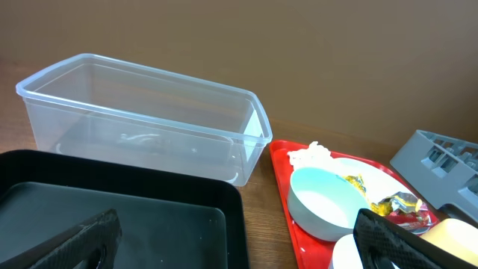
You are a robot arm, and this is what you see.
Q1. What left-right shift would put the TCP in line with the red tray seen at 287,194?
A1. 2.8 inches right

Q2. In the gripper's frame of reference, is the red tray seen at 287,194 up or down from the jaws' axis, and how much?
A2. 6.3 inches down

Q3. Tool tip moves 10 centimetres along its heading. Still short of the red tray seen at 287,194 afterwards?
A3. yep

